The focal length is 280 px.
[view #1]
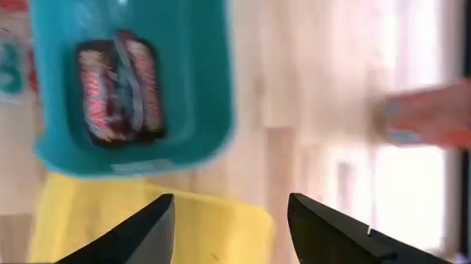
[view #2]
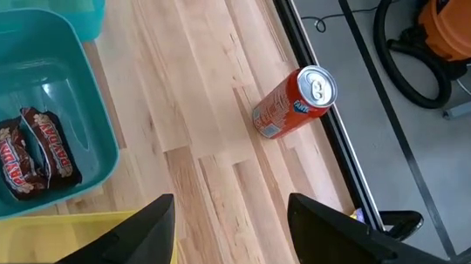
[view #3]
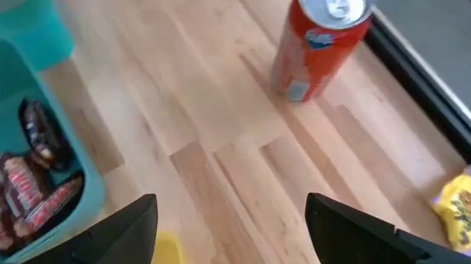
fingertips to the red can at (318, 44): 17.6 cm.
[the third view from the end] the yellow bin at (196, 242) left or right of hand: Left.
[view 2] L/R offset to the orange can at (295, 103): Right by 9.2 cm.
